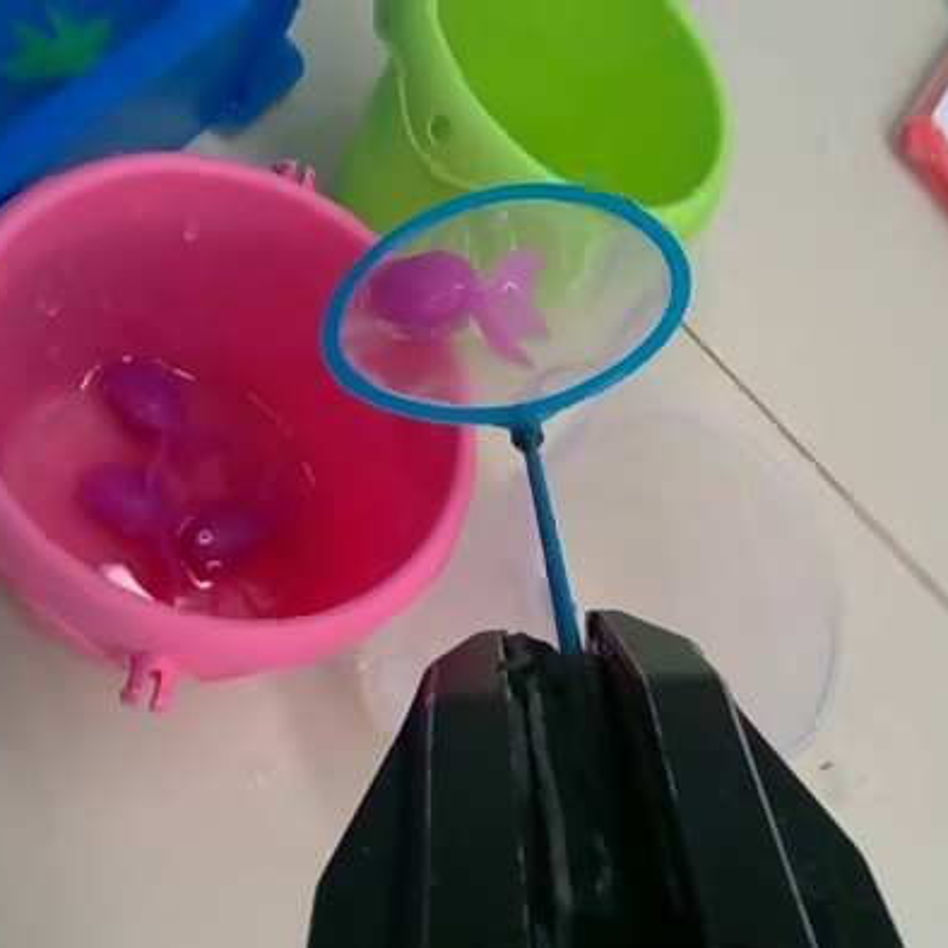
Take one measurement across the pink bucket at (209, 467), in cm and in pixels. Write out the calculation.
Real span ≈ 10.8 cm
Endpoints: (57, 176), (312, 662)
Apparent span = sqrt((312 - 57)^2 + (662 - 176)^2) = 549 px
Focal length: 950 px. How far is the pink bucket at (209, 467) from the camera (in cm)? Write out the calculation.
Distance from the camera = focal length * real span / apparent span = 950 * 10.8 / 549 = 18.7 cm
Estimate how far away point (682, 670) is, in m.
0.075
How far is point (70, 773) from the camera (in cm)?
22.8
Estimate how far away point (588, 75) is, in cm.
29.4
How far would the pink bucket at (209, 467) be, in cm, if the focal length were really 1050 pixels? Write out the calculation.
Distance from the camera = focal length * real span / apparent span = 1050 * 10.8 / 549 = 20.7 cm
